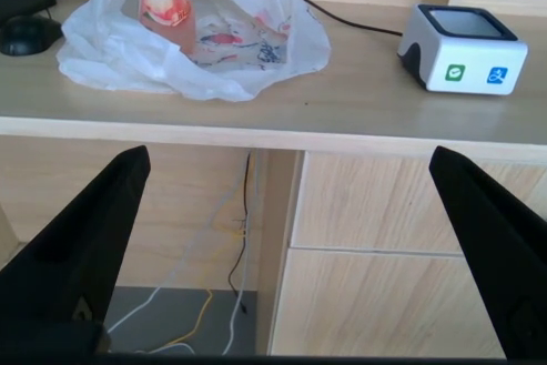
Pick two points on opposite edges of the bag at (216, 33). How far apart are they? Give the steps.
Physical size ≈ 30.3 cm
Edges: (63, 33), (325, 33)
Size in pixels = 325 − 63 = 262 px
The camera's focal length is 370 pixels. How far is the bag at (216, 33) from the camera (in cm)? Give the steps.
Depth = focal length × physical size / size in pixels = 370 × 30.3 / 262 = 42.8 cm
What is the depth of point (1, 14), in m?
0.508
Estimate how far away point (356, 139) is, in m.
0.323
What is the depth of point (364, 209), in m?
0.380
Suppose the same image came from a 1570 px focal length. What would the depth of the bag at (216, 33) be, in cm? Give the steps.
Depth = focal length × physical size / size in pixels = 1570 × 30.3 / 262 = 181.6 cm
